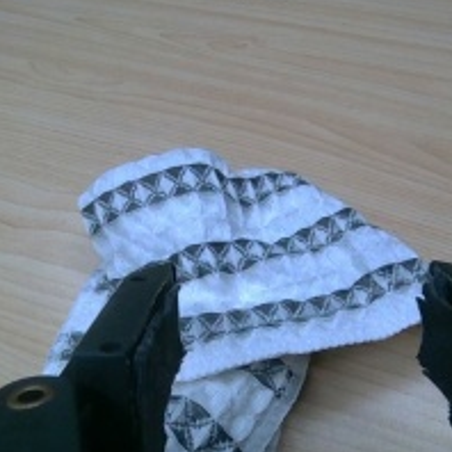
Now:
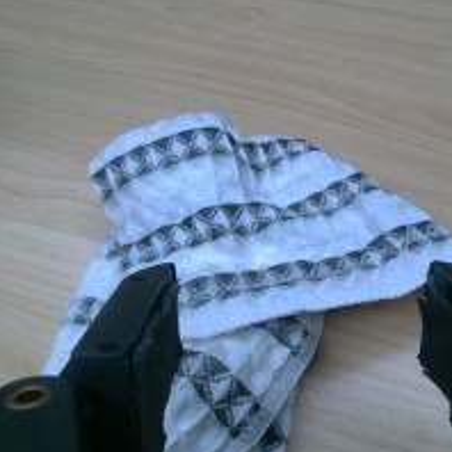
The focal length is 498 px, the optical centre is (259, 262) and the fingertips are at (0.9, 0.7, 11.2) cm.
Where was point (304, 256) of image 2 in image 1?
[290, 295]
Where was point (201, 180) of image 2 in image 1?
[188, 217]
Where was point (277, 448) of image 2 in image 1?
out of view
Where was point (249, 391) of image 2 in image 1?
[231, 437]
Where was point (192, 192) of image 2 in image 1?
[179, 229]
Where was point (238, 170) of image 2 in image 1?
[226, 206]
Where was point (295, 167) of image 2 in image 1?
[284, 202]
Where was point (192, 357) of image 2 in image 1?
[174, 402]
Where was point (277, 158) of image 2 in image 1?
[266, 193]
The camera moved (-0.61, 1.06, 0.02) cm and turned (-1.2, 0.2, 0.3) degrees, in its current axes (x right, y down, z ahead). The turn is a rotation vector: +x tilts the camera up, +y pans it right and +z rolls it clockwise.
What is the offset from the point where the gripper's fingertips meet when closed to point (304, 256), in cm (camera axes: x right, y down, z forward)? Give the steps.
In image 1: (290, 295)
Lens distortion: small
Without the rotation = (290, 295) rotated by (1.2, -0.2, -0.3) degrees = (288, 284)
Disparity in y = 284 - 256 = 28 px
Pixels from centre = 284 - 262 = 22 px
Depth = (focal length × move down - pixels from centre × move ahead) / disparity = (498 × 1.06 - 22 × 0.02) / 28 = (527.88 - 0.44) / 28 = 527.44 / 28 = 18.8 cm
Right of the camera = (x - centre x) × depth / focal length = (304 - 259) × 18.8 / 498 = 1.7 cm
Down from the camera = (y - centre y) × depth / focal length = (256 - 262) × 18.8 / 498 = -0.2 cm
Offset = (right, down, depth) - fingertips = (1.7, -0.2, 18.8) - (0.9, 0.7, 11.2) = (0.8, -0.9, 7.6) cm
If I closed now, would that point be between the fingertips? no
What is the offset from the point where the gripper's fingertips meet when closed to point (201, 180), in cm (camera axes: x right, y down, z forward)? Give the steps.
In image 1: (188, 217)
Lens distortion: small
Without the rotation = (188, 217) rotated by (1.2, -0.2, -0.3) degrees = (186, 207)
Disparity in y = 207 - 180 = 27 px
Pixels from centre = 207 - 262 = -55 px
Depth = (focal length × move down - pixels from centre × move ahead) / disparity = (498 × 1.06 - (-55) × 0.02) / 27 = (527.88 - (-1.1)) / 27 = 528.98 / 27 = 19.6 cm
Right of the camera = (x - centre x) × depth / focal length = (201 - 259) × 19.6 / 498 = -2.3 cm
Down from the camera = (y - centre y) × depth / focal length = (180 - 262) × 19.6 / 498 = -3.2 cm
Offset = (right, down, depth) - fingertips = (-2.3, -3.2, 19.6) - (0.9, 0.7, 11.2) = (-3.2, -3.9, 8.4) cm
If I closed now, would that point be between the fingertips? no
